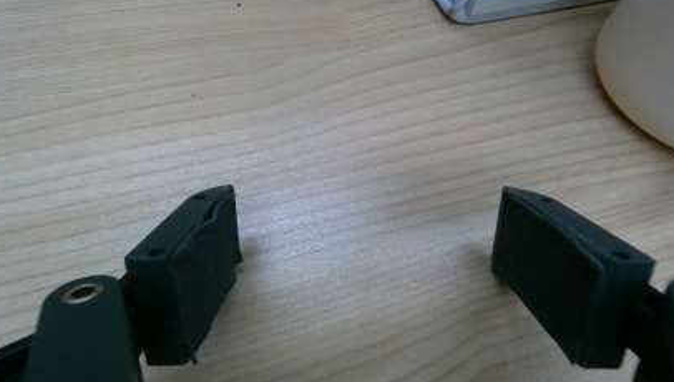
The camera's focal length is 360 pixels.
Are the camera and the spot at pixel (517, 102) separated by more than 200 millimetres? no
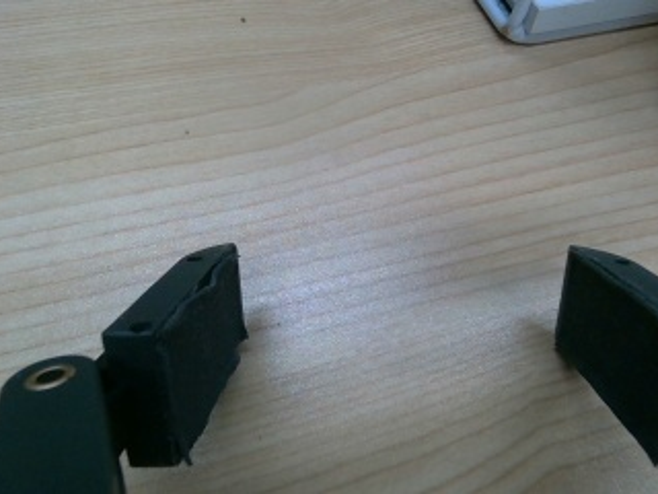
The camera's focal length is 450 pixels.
Are the camera and the spot at pixel (93, 89) separated by more than 82 millimetres? yes
